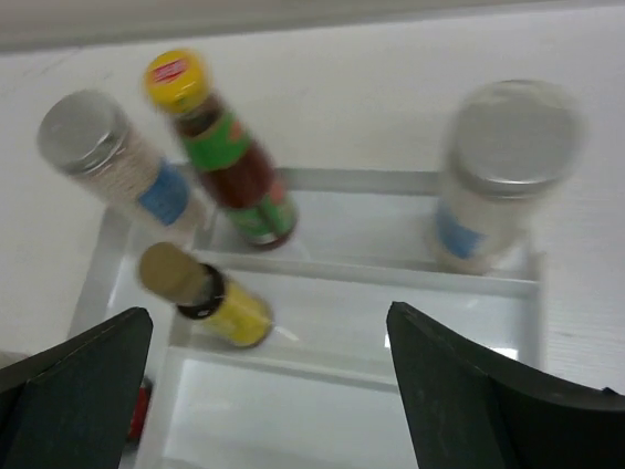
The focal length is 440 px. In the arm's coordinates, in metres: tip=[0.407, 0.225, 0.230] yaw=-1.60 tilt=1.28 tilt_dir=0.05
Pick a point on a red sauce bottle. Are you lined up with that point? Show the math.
Red sauce bottle: at (231, 159)
Going straight down, the gripper lands at: (346, 383)
Offset right in the picture ≈ -0.043 m
Offset up in the picture ≈ 0.117 m
Picture right, in the arm's axes = (cos(yaw), sin(yaw)) = (cos(-1.60), sin(-1.60)) = (-0.029, -1.000)
Picture up, in the arm's axes = (-sin(yaw), cos(yaw)) = (1.000, -0.029)
Move = offset right × picture right + offset up × picture up = -0.043 × (-0.029, -1.000) + 0.117 × (1.000, -0.029) = (0.118, 0.040) m
Goal = tip + move = (0.407, 0.225) + (0.118, 0.040) = (0.525, 0.265) m
Length of the move = √(0.118² + 0.040²) = 0.125 m
Lined up (within 0.02 m)? 0.125 ≥ 0.02, so no
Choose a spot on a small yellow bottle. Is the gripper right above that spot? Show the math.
Small yellow bottle: at (220, 304)
Going straight down, the gripper lands at: (346, 383)
Offset right in the picture ≈ -0.060 m
Offset up in the picture ≈ 0.037 m
Picture right, in the arm's axes = (cos(yaw), sin(yaw)) = (cos(-1.60), sin(-1.60)) = (-0.029, -1.000)
Picture up, in the arm's axes = (-sin(yaw), cos(yaw)) = (1.000, -0.029)
Move = offset right × picture right + offset up × picture up = -0.060 × (-0.029, -1.000) + 0.037 × (1.000, -0.029) = (0.039, 0.059) m
Goal = tip + move = (0.407, 0.225) + (0.039, 0.059) = (0.446, 0.284) m
Length of the move = √(0.039² + 0.059²) = 0.071 m
Lined up (within 0.02 m)? 0.071 ≥ 0.02, so no
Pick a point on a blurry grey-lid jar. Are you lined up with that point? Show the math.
Blurry grey-lid jar: at (502, 177)
Going straight down, the gripper lands at: (346, 383)
Offset right in the picture ≈ 0.097 m
Offset up in the picture ≈ 0.072 m
Picture right, in the arm's axes = (cos(yaw), sin(yaw)) = (cos(-1.60), sin(-1.60)) = (-0.029, -1.000)
Picture up, in the arm's axes = (-sin(yaw), cos(yaw)) = (1.000, -0.029)
Move = offset right × picture right + offset up × picture up = 0.097 × (-0.029, -1.000) + 0.072 × (1.000, -0.029) = (0.069, -0.099) m
Goal = tip + move = (0.407, 0.225) + (0.069, -0.099) = (0.476, 0.126) m
Length of the move = √(0.069² + (-0.099)²) = 0.121 m
Lined up (within 0.02 m)? 0.121 ≥ 0.02, so no
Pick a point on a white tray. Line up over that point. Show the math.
White tray: at (370, 355)
Going straight down, the gripper lands at: (346, 383)
Offset right in the picture ≈ 0.019 m
Offset up in the picture ≈ 0.021 m
Picture right, in the arm's axes = (cos(yaw), sin(yaw)) = (cos(-1.60), sin(-1.60)) = (-0.029, -1.000)
Picture up, in the arm's axes = (-sin(yaw), cos(yaw)) = (1.000, -0.029)
Move = offset right × picture right + offset up × picture up = 0.019 × (-0.029, -1.000) + 0.021 × (1.000, -0.029) = (0.020, -0.020) m
Goal = tip + move = (0.407, 0.225) + (0.020, -0.020) = (0.427, 0.205) m
Length of the move = √(0.020² + (-0.020)²) = 0.028 m
Lined up before the move (within 0.02 m)? 0.028 ≥ 0.02, so no
